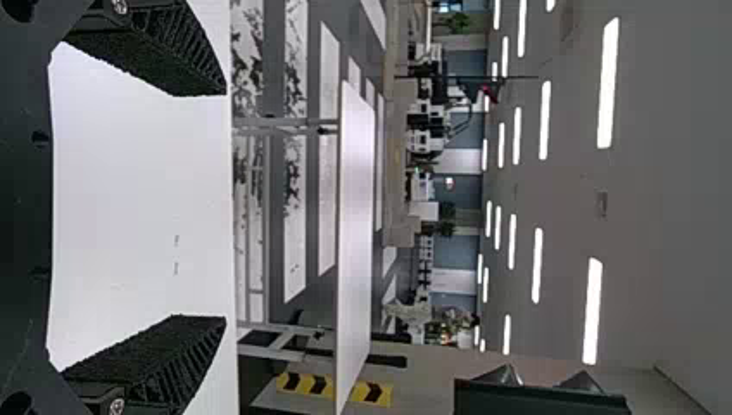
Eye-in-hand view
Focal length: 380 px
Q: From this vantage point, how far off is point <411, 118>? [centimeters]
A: I'd say 870.7 cm.
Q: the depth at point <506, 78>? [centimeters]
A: Around 604.6 cm.
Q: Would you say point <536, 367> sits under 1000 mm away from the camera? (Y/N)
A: N
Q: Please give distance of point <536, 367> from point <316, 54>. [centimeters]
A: Roughly 297.5 cm in a straight line.
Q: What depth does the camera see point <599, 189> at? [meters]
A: Estimated at 3.885 m.
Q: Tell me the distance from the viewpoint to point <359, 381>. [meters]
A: Looks like 2.549 m.
